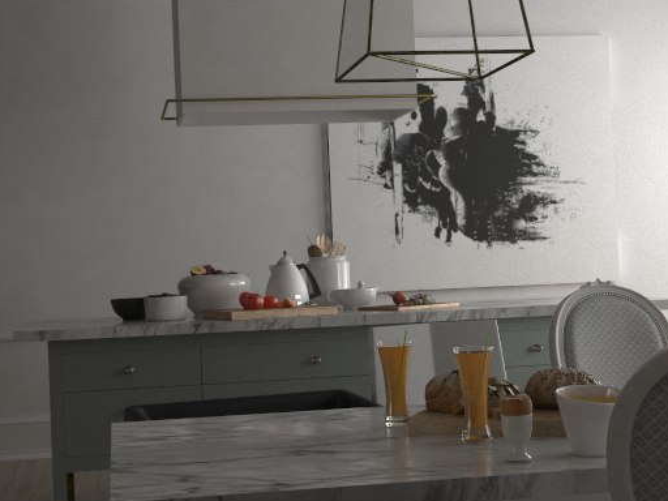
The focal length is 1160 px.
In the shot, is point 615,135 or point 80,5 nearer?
point 80,5

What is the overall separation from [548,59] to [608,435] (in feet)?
16.2

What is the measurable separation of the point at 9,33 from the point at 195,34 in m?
1.81

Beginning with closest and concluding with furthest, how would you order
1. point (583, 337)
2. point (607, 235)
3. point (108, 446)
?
point (583, 337), point (108, 446), point (607, 235)

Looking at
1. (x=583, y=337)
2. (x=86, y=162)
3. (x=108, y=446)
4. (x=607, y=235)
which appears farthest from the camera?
(x=607, y=235)

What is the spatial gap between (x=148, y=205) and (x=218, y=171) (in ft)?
1.30

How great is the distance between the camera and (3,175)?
5682 mm

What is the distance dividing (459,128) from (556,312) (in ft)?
9.92

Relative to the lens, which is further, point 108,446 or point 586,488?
point 108,446

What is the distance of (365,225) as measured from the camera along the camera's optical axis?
19.6ft

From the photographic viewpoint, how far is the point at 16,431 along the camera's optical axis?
18.5ft

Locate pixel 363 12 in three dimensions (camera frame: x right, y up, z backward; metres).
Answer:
(0.05, 0.43, -2.10)

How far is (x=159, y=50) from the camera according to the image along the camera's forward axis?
5.84 metres

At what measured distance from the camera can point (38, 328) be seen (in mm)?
3956

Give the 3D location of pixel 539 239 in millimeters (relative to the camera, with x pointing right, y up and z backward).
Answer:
(1083, 59, -6155)

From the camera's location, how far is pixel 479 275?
609cm

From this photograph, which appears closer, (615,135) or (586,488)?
(586,488)

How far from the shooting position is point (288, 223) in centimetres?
595

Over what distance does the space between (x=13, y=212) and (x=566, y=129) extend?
2.91 meters

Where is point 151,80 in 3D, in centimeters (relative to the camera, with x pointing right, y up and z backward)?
(-92, 86, -583)

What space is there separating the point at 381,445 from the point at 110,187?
3984 millimetres

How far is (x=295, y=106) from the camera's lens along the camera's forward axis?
4.35 meters

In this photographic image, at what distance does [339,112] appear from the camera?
4782 mm
